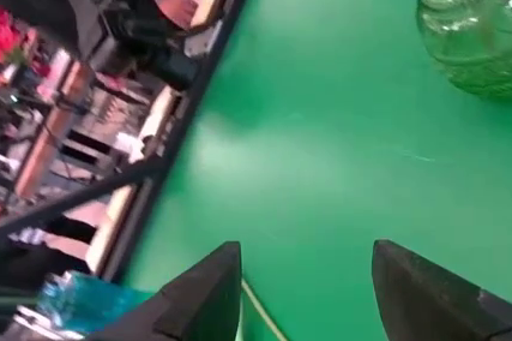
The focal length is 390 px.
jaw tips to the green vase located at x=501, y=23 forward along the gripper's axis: 97mm
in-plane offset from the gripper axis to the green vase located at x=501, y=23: right: 93mm, then up: 64mm
